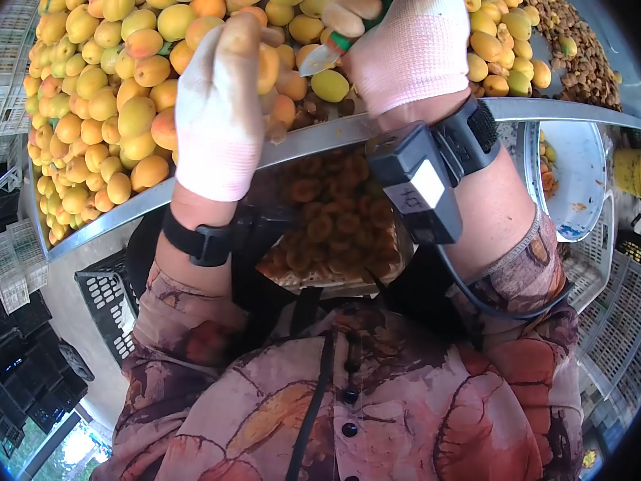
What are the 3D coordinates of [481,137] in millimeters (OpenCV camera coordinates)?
(86, -53, 102)

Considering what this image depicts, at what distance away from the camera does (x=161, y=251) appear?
171 millimetres

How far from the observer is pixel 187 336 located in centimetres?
19.1

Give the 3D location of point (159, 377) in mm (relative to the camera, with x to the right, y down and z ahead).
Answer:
(-142, 126, 162)

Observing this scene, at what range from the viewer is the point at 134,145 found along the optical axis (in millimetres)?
201

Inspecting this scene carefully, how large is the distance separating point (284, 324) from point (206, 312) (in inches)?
5.16

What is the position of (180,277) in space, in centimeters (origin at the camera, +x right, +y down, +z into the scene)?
(-11.2, 3.0, 17.5)

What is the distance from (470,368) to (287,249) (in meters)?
0.383

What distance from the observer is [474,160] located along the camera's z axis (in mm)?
112

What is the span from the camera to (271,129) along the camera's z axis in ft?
0.638

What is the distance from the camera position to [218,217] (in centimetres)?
16.5

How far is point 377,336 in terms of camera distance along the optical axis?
0.712 ft

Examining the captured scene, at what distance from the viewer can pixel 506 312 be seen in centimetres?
14.8

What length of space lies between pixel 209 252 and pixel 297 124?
152mm

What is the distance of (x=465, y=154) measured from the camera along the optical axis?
0.113 m
